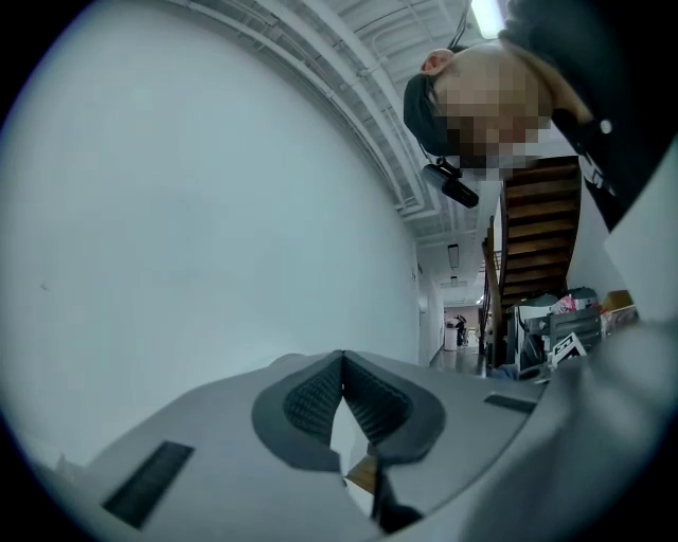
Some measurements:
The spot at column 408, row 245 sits 207 cm from the camera.
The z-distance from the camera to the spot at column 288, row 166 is 61 cm.
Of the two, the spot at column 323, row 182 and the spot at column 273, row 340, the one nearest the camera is the spot at column 273, row 340.
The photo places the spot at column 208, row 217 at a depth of 36 cm.
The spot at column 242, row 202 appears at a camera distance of 44 cm.
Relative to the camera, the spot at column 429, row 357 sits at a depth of 270 cm.
